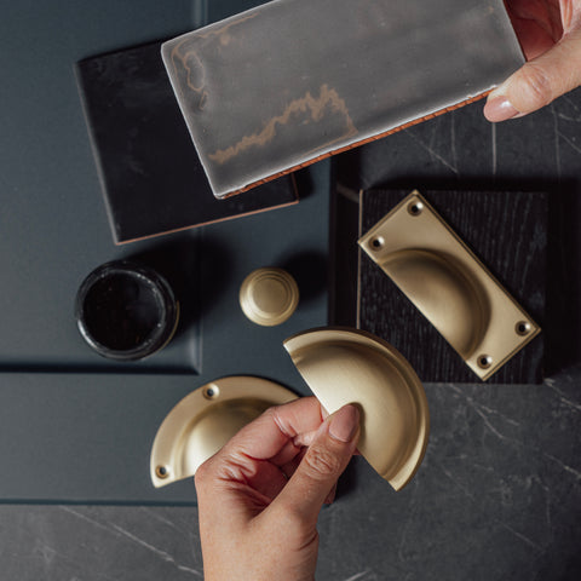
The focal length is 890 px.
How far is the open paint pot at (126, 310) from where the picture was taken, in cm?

roughly 46.2 centimetres

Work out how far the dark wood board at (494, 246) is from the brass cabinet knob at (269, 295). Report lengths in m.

roughly 0.132 metres

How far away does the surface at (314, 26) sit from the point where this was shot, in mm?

roughly 432 millimetres

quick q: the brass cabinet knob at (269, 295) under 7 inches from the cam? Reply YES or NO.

NO

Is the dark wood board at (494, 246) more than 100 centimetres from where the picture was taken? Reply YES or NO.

NO

